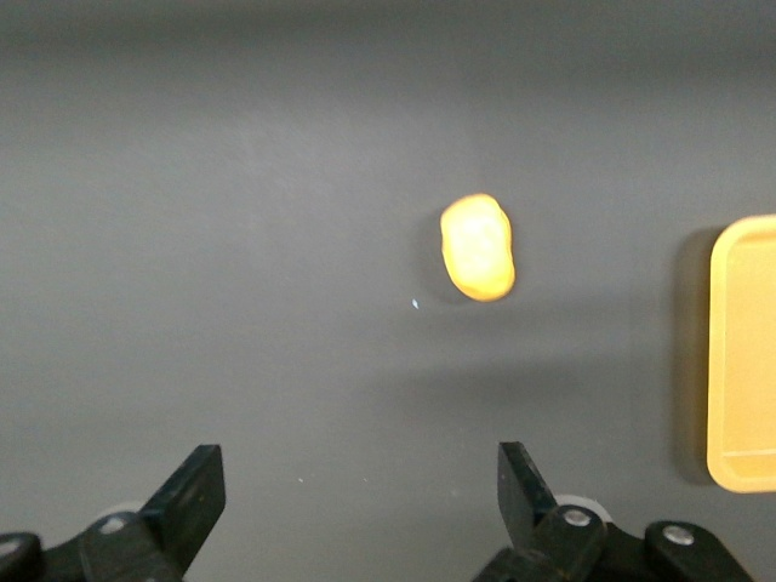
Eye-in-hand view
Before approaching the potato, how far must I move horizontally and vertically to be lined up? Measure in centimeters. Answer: Right 8.3 cm, up 8.2 cm
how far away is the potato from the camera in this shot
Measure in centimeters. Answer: Around 40.1 cm
